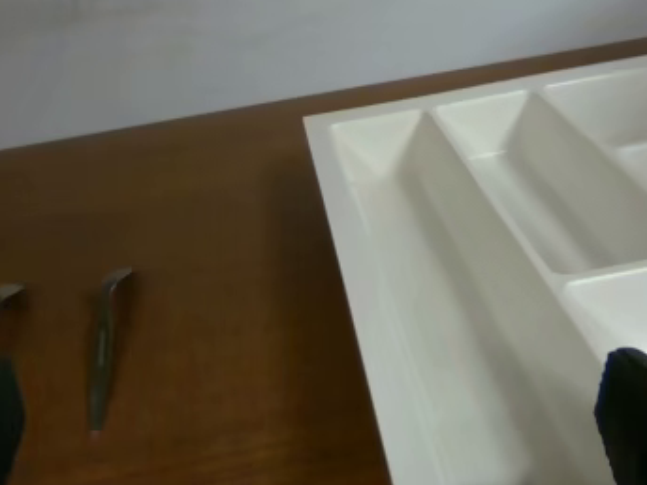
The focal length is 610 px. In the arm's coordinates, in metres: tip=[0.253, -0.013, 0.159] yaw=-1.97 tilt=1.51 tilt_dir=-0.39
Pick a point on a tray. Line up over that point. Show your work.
Tray: pixel (644, 203)
Going straight down, the gripper lands: below the image
Offset right in the image: about 0.163 m
Offset up in the image: about 0.209 m
Image right, in the arm's axes = (cos(yaw), sin(yaw)) = (cos(-1.97), sin(-1.97)) = (-0.389, -0.921)
Image up, in the arm's axes = (-sin(yaw), cos(yaw)) = (0.921, -0.389)
Move = offset right * image right + offset up * image up = 0.163 * (-0.389, -0.921) + 0.209 * (0.921, -0.389) = (0.129, -0.231) m
Target = tip + move = (0.253, -0.013) + (0.129, -0.231) = (0.382, -0.244) m
Distance to move = sqrt(0.129^2 + (-0.231)^2) = 0.265 m
Already lined up (within 0.02 m)? 0.265 >= 0.02, so no
